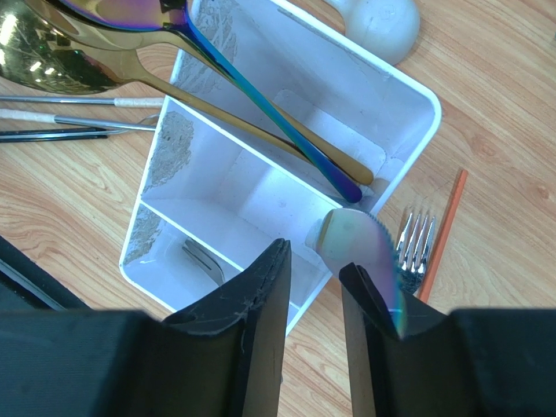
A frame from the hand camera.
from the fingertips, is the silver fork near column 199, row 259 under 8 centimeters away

No.

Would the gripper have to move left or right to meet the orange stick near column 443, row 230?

Right.

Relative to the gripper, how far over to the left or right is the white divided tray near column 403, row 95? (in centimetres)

3.1 centimeters right.

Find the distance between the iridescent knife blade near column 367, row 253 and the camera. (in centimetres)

About 11.8 centimeters.

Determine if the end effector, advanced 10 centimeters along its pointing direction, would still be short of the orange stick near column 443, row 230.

No.

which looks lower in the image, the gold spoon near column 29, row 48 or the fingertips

The fingertips.

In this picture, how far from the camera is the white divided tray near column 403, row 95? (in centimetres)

About 13.3 centimeters.

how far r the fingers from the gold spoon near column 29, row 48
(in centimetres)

About 12.1 centimeters.

